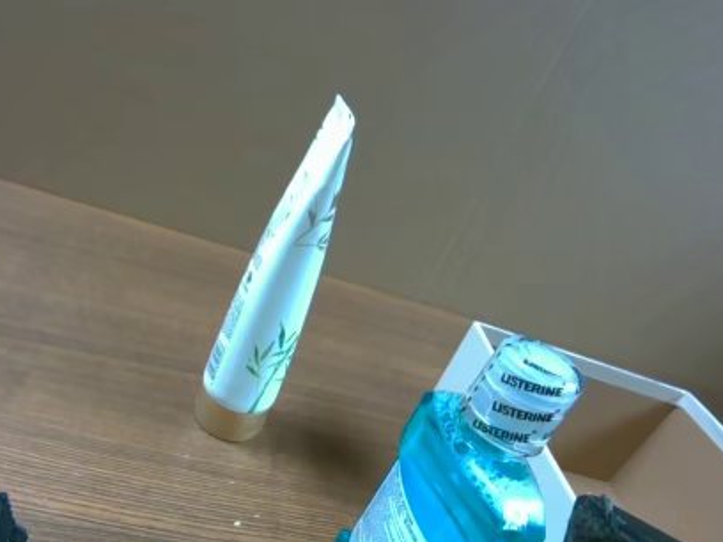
### Does reaching the tube at pixel (257, 339) with the camera take a longer move than reaching the teal bottle at pixel (450, 530)?
(A) yes
(B) no
A

### Scanning upward from the bottom edge of the image, which of the teal bottle at pixel (450, 530) or the tube at pixel (257, 339) do you hit last?
(A) the teal bottle
(B) the tube
B

### Which way could the teal bottle at pixel (450, 530) slide in the image and risk hitting the tube at pixel (257, 339), right or left?
(A) right
(B) left
B

### Along the image's horizontal, which way should someone push the tube at pixel (257, 339) to move it toward the teal bottle at pixel (450, 530), right or left?
(A) left
(B) right
B

### When a scanner sweeps this picture from top to bottom, does it reach the teal bottle at pixel (450, 530) earlier than the tube at pixel (257, 339)?
(A) yes
(B) no
B

